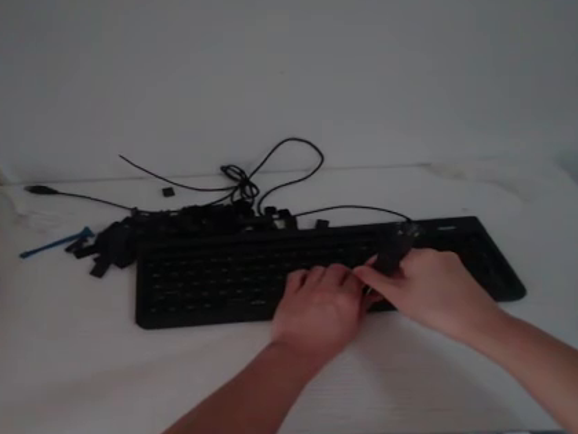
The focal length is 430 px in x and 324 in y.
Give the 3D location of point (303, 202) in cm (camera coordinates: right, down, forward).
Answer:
(1.5, -2.4, 58.7)

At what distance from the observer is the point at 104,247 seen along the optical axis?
506 millimetres

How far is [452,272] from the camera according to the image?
0.375 meters

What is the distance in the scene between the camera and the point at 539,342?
33.1cm

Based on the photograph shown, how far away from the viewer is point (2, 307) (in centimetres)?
43.2

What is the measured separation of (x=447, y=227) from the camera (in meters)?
0.552

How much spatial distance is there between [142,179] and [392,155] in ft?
1.185

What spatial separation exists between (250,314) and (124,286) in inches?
6.06

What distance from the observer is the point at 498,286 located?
497mm

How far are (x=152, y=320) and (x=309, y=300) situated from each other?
171 mm

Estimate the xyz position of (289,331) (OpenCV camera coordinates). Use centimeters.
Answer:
(-0.2, 14.2, 39.6)

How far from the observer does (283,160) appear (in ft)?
2.009

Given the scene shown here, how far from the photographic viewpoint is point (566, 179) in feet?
2.142

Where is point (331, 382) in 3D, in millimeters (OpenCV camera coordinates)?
(39, 216, 420)

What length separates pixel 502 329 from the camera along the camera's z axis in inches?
13.38
